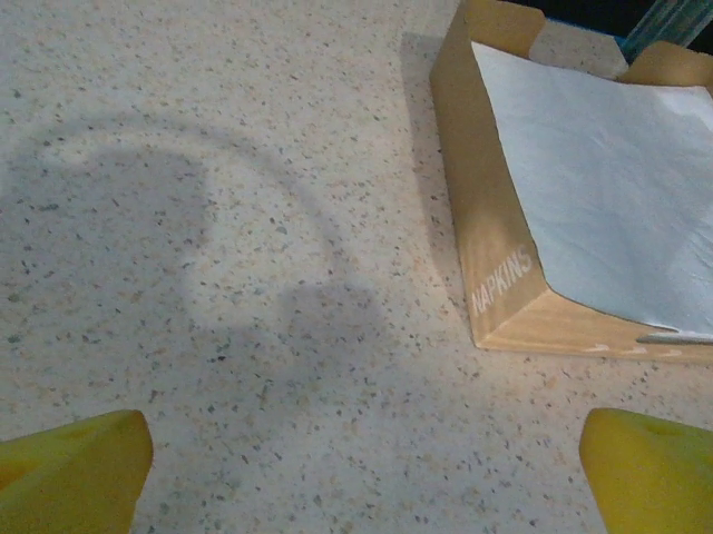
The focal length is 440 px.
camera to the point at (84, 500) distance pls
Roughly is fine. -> ~7 cm
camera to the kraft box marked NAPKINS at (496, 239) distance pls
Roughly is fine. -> ~19 cm
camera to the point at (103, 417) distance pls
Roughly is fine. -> ~9 cm
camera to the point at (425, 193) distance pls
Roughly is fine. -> ~25 cm
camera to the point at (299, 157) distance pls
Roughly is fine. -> ~24 cm
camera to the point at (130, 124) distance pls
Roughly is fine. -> ~22 cm
